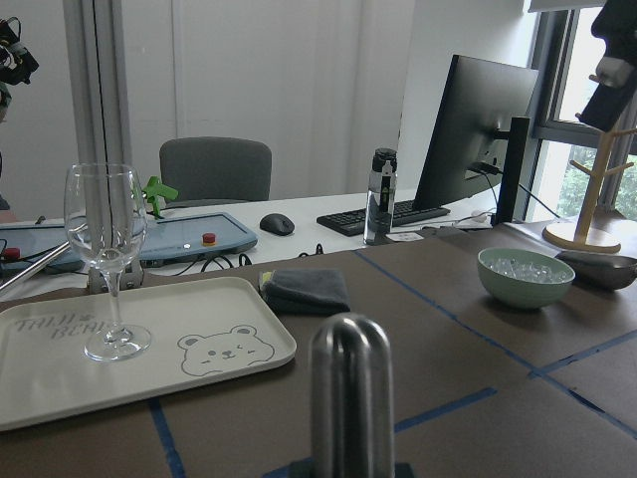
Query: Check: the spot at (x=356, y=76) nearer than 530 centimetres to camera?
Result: yes
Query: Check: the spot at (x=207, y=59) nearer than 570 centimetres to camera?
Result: yes
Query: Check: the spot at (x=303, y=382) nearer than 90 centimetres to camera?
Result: yes
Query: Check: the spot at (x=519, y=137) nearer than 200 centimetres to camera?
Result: yes
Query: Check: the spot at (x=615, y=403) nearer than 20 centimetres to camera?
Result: no
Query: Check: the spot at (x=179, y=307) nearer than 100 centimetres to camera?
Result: yes
